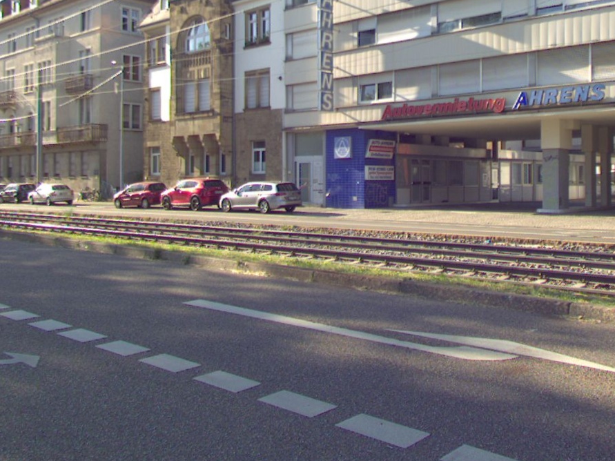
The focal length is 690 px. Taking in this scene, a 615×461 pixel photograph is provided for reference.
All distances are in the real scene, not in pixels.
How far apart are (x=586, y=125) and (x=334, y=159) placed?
40.3 feet

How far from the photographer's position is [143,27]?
152ft

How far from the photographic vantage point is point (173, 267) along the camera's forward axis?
10.8 meters

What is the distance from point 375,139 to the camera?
34.4 meters

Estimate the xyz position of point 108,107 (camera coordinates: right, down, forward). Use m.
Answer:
(-14.97, -9.06, 52.14)

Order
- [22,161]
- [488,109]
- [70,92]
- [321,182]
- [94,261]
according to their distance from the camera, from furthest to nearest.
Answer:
[22,161] → [70,92] → [321,182] → [488,109] → [94,261]

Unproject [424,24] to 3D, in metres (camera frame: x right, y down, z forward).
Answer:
(5.37, -9.18, 30.74)

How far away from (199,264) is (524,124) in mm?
23136

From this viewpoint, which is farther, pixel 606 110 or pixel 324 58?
pixel 324 58

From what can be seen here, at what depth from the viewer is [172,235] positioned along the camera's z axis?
20.9 meters

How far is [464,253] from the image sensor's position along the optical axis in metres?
13.7

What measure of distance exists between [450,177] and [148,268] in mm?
30846

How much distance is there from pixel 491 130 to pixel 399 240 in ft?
57.8

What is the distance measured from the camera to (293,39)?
36.9 metres

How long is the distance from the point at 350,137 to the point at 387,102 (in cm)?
280

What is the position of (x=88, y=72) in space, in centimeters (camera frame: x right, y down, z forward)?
(-1669, -1177, 5271)

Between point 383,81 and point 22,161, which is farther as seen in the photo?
point 22,161

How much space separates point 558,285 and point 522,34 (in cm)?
2063

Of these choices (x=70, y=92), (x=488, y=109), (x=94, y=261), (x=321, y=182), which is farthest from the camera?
(x=70, y=92)

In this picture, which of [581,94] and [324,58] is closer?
[581,94]

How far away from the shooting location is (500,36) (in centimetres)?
2785

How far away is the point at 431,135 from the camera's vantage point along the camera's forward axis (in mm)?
36597

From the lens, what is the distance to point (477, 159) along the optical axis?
4093 centimetres
